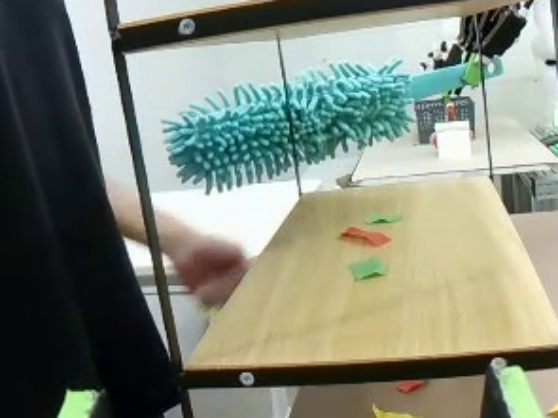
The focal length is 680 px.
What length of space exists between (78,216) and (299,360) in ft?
0.92

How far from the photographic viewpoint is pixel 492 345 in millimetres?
320

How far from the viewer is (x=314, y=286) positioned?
440 millimetres

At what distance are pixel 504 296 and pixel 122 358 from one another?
34.4 centimetres

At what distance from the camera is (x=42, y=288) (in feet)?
1.55

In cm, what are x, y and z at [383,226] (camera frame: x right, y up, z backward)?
(8.5, -1.4, -55.5)

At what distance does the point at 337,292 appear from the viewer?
0.42m

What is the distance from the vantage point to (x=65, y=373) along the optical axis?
491 millimetres

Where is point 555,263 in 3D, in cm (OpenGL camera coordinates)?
(35.8, -7.0, -83.5)

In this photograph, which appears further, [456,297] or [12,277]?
[12,277]

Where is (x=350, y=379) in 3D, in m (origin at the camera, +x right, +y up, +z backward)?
(0.037, -0.086, -0.335)

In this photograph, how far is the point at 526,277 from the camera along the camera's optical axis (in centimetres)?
39.7

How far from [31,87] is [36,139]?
41mm

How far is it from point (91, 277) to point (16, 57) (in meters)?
0.19

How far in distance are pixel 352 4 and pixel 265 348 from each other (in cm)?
18.2

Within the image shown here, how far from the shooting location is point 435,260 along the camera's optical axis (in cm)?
45.6

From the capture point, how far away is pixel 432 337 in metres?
0.34

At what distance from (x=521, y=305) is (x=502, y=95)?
2.73 metres

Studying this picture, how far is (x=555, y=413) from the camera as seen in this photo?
51.5 cm
